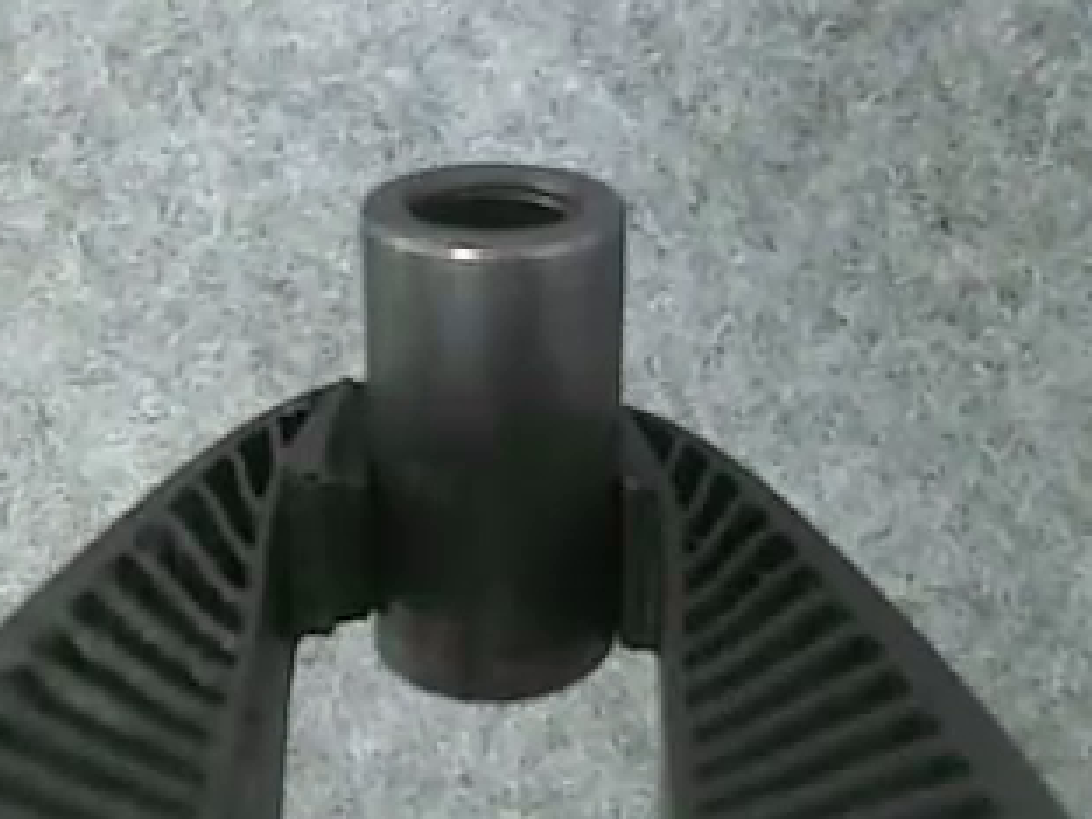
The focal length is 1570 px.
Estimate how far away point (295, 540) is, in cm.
11.7
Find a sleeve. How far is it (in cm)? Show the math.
Position in the image: (488, 358)
Endpoints: (493, 166), (493, 698)
Span in pixels = 698 - 166 = 532 px
True span: about 4.2 cm
Depth = focal length * true span / span in pixels = 1570 * 4.2 / 532 = 12.4 cm
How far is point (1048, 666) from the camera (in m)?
0.20
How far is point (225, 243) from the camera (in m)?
0.23
